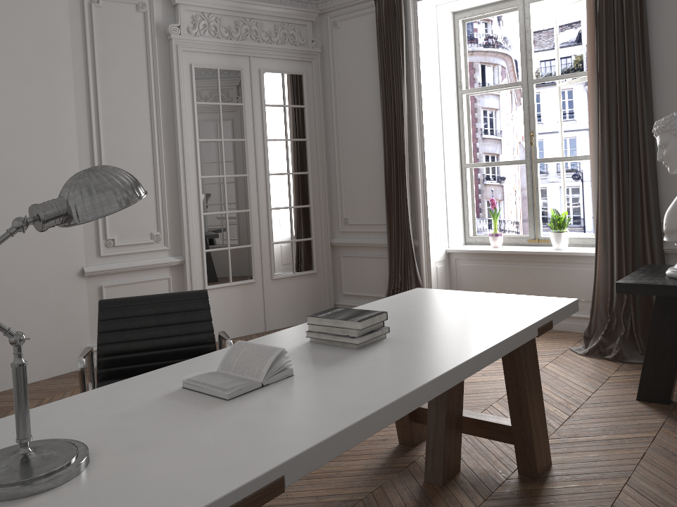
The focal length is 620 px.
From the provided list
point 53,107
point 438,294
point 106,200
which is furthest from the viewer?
point 53,107

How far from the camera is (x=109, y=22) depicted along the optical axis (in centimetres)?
502

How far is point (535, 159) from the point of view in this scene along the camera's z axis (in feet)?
18.8

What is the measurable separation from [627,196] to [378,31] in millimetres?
2668

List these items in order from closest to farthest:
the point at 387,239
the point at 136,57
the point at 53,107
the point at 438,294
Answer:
the point at 438,294 < the point at 53,107 < the point at 136,57 < the point at 387,239

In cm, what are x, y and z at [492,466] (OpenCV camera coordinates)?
(73, 100, 303)

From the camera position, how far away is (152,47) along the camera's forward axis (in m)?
5.25

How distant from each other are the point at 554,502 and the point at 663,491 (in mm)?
475

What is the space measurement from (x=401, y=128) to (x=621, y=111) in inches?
75.4

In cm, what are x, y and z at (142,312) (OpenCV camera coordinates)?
(-86, 26, 274)

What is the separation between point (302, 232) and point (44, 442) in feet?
15.5

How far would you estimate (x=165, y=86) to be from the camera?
5.35 meters

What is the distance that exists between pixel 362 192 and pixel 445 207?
0.82 m

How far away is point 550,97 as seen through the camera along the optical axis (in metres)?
8.35

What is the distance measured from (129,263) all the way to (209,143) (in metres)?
1.27

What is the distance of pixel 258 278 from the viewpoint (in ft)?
19.5

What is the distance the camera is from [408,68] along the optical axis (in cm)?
566

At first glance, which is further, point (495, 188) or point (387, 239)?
point (495, 188)

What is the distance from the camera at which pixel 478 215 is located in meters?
8.98

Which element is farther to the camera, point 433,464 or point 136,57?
point 136,57

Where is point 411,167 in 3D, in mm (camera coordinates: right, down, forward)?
(684, -812, 5799)

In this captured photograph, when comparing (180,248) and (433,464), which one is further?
(180,248)

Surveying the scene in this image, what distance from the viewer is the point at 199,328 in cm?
279
